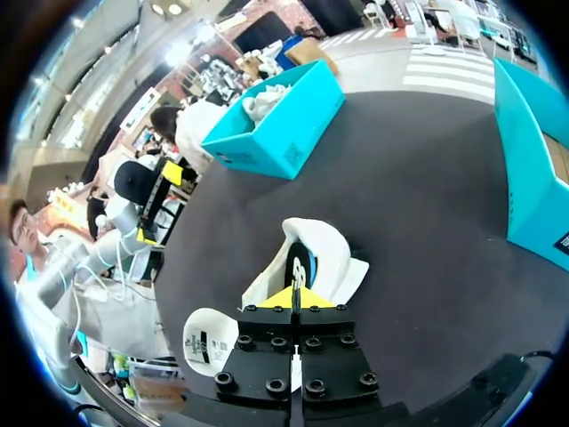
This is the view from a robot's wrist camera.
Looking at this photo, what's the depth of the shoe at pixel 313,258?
181mm from the camera.
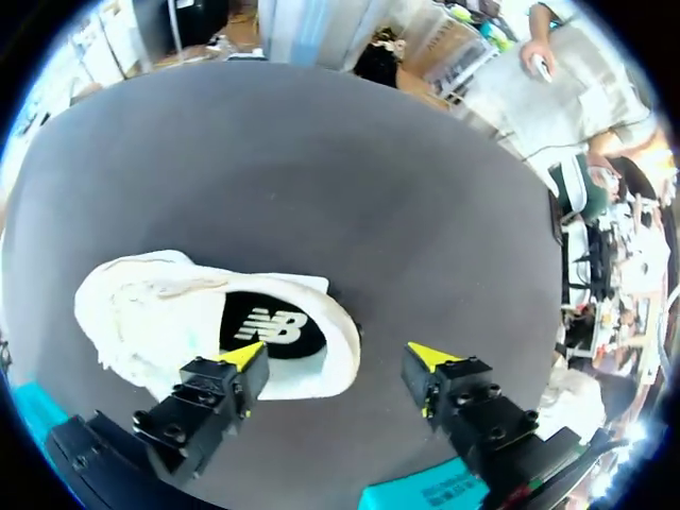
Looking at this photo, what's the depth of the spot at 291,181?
227mm from the camera.
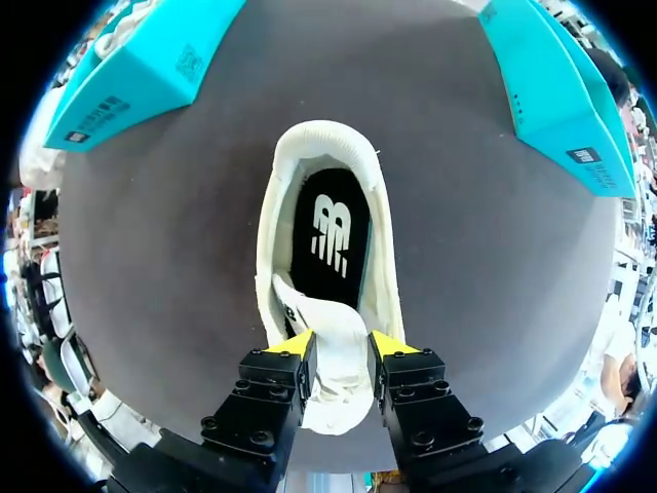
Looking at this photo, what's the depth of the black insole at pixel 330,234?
159mm from the camera.
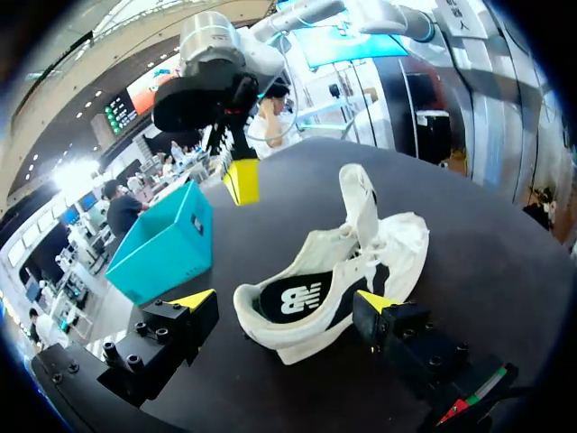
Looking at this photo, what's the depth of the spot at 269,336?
168mm from the camera.
